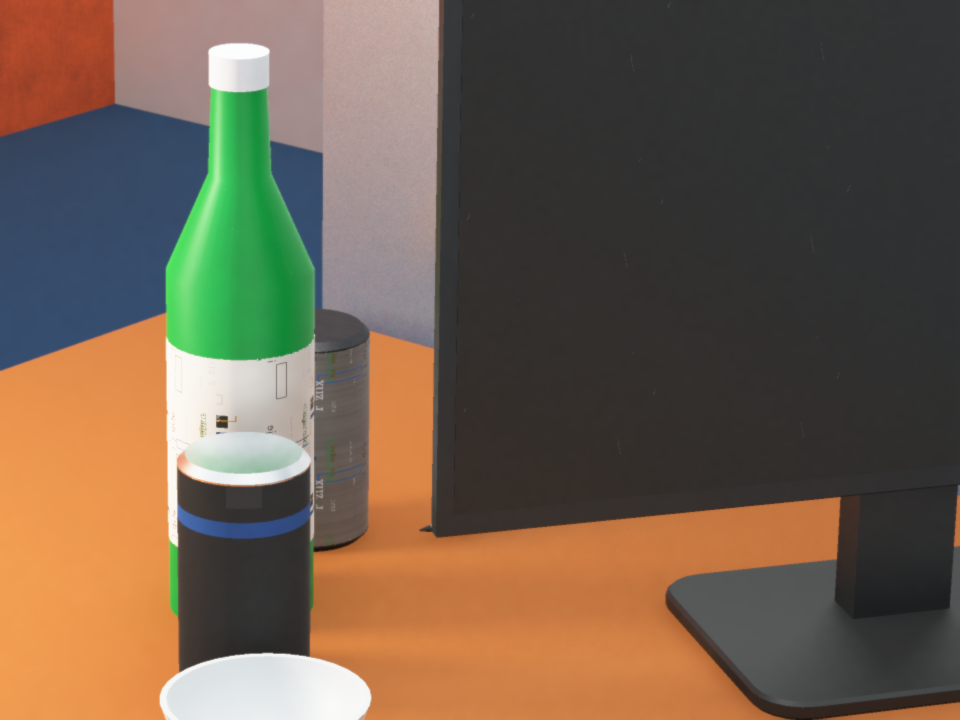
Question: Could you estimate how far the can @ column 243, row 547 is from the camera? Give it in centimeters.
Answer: about 169 centimeters

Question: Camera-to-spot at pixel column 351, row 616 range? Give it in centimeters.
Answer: about 182 centimeters

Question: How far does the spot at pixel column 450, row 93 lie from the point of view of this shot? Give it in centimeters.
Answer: about 163 centimeters

